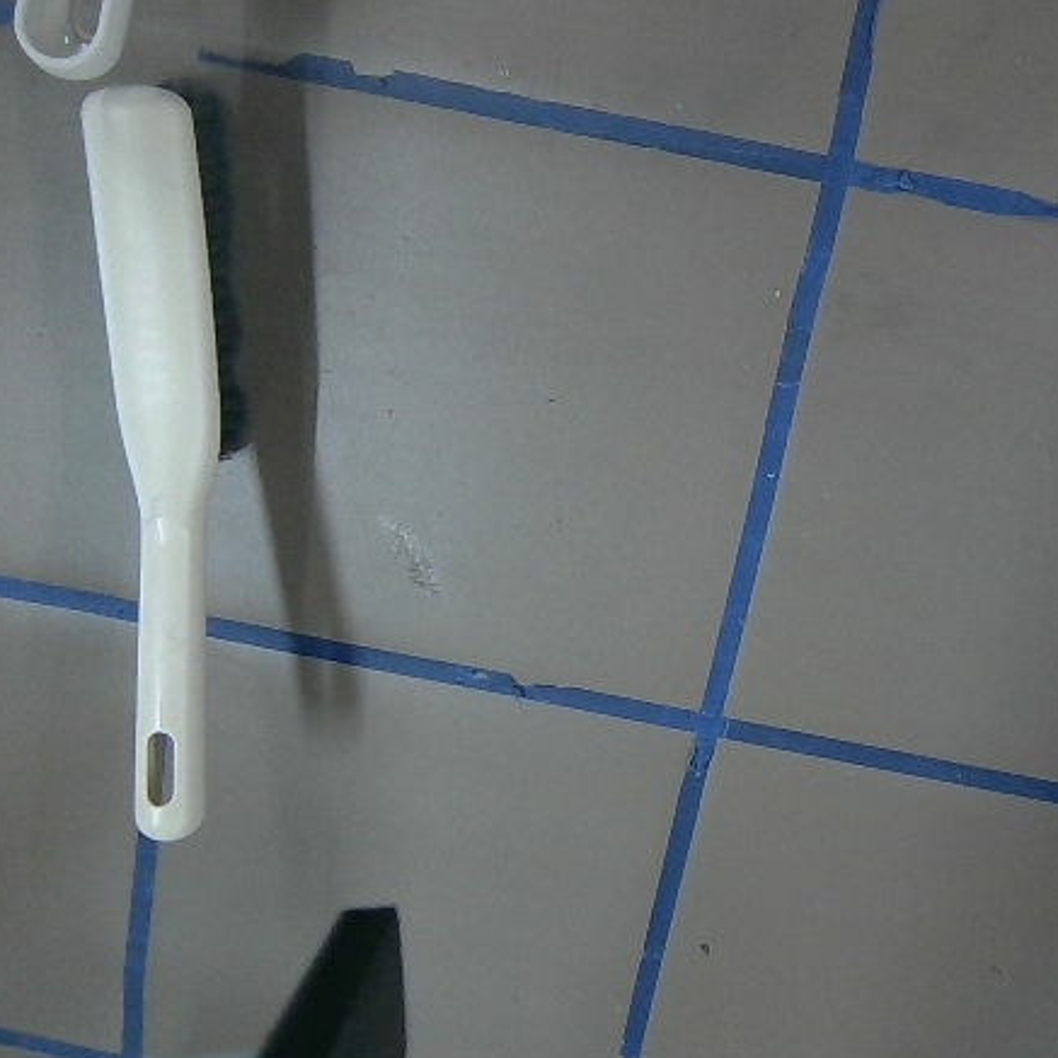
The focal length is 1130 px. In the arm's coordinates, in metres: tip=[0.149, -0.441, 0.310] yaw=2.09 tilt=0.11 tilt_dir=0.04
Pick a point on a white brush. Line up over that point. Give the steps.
White brush: at (158, 352)
Going straight down, the gripper lands at: (720, 500)
Offset right in the picture ≈ -0.203 m
Offset up in the picture ≈ 0.069 m
Picture right, in the arm's axes = (cos(yaw), sin(yaw)) = (cos(2.09), sin(2.09)) = (-0.496, 0.868)
Picture up, in the arm's axes = (-sin(yaw), cos(yaw)) = (-0.868, -0.496)
Move = offset right × picture right + offset up × picture up = -0.203 × (-0.496, 0.868) + 0.069 × (-0.868, -0.496) = (0.041, -0.210) m
Target = tip + move = (0.149, -0.441) + (0.041, -0.210) = (0.190, -0.651) m
Distance to move = √(0.041² + (-0.210)²) = 0.214 m
Lined up before moving (within 0.02 m)? 0.214 ≥ 0.02, so no
